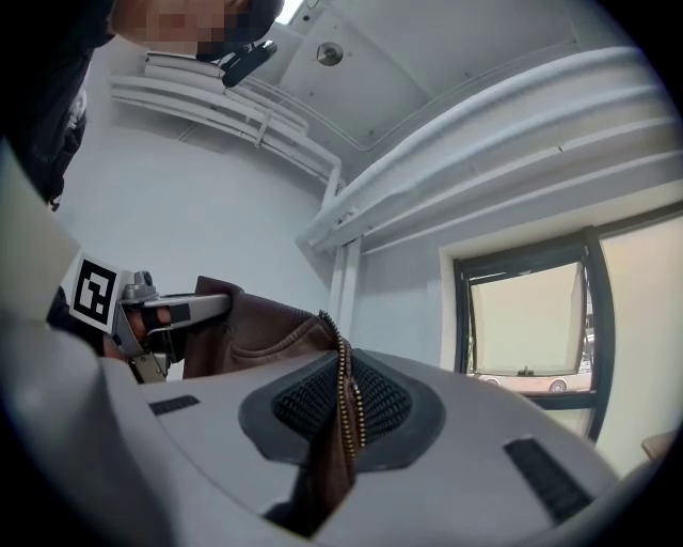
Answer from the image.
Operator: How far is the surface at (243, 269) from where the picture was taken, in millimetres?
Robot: 1235 mm.
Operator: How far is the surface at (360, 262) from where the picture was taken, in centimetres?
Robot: 155.7 cm.
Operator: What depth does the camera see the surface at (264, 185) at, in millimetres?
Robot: 1445 mm.
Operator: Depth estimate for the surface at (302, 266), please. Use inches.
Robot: 62.2 in.
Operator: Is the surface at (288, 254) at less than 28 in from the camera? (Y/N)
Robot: N.
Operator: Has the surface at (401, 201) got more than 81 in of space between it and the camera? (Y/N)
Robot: N.
